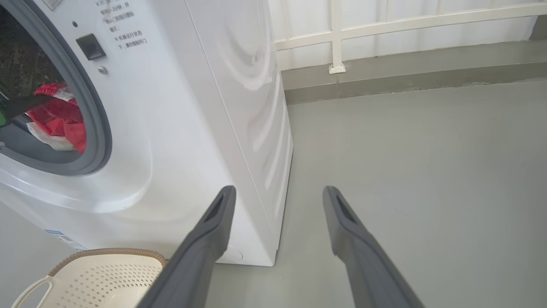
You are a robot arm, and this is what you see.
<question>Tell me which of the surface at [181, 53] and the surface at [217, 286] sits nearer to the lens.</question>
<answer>The surface at [181, 53].</answer>
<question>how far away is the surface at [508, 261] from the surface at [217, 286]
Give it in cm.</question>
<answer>53.5 centimetres.</answer>
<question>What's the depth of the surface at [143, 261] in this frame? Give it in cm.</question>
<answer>41.1 centimetres.</answer>
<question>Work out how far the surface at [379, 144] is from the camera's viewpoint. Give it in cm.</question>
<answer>65.5 centimetres.</answer>
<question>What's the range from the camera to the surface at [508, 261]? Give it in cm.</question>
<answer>36.2 centimetres.</answer>
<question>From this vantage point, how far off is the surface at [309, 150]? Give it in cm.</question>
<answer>70.0 centimetres.</answer>
